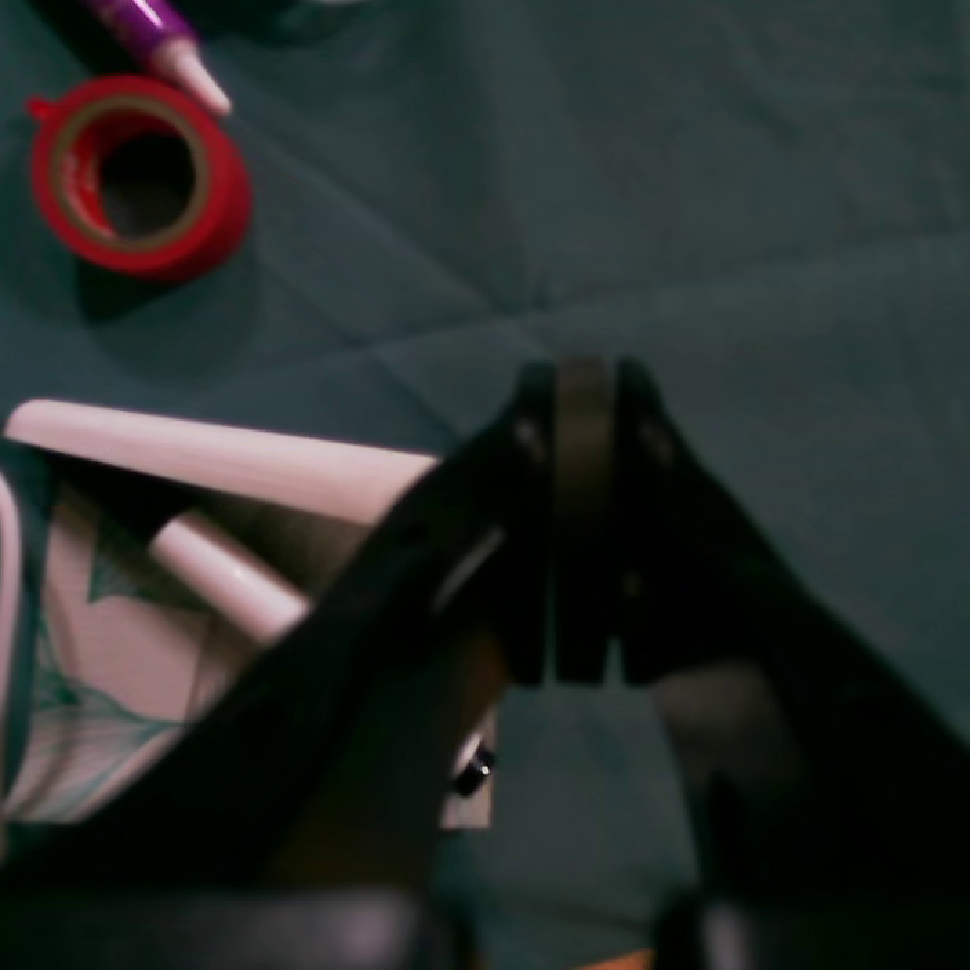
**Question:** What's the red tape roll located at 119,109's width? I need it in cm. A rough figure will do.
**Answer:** about 5 cm

